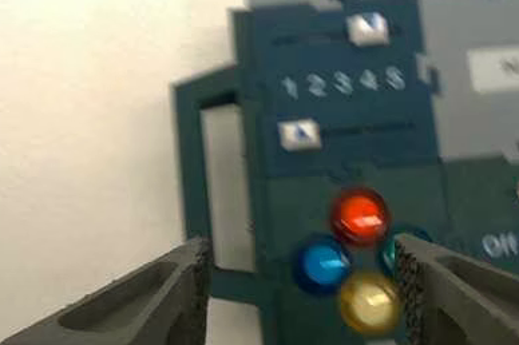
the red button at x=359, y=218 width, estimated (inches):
1.2
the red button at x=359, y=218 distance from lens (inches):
12.3
